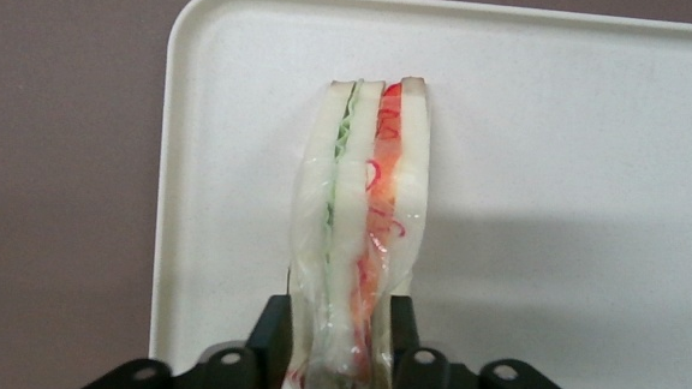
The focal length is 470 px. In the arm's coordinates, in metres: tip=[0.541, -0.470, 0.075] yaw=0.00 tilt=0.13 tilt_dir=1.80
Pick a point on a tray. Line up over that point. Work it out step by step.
Tray: at (591, 237)
Going straight down, the gripper lands at: (342, 319)
Offset right in the image ≈ 0.116 m
Offset up in the image ≈ 0.016 m
Image right, in the arm's axes = (cos(yaw), sin(yaw)) = (cos(0.00), sin(0.00)) = (1.000, 0.000)
Image up, in the arm's axes = (-sin(yaw), cos(yaw)) = (0.000, 1.000)
Move = offset right · image right + offset up · image up = 0.116 · (1.000, 0.000) + 0.016 · (0.000, 1.000) = (0.116, 0.016) m
New position = tip + move = (0.541, -0.470) + (0.116, 0.016) = (0.657, -0.454) m
Distance to move = √(0.116² + 0.016²) = 0.117 m
Lined up already (within 0.02 m)? 0.117 ≥ 0.02, so no
